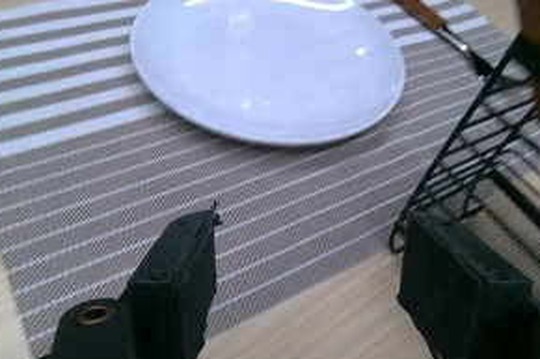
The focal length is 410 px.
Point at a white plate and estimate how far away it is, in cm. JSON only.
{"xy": [278, 69], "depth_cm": 30.4}
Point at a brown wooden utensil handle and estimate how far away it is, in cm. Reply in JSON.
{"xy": [434, 21], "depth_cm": 36.5}
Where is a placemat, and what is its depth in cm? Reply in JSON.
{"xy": [95, 166], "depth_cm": 23.9}
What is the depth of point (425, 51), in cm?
35.2
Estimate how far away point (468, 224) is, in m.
0.25
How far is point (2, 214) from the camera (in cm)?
21.4
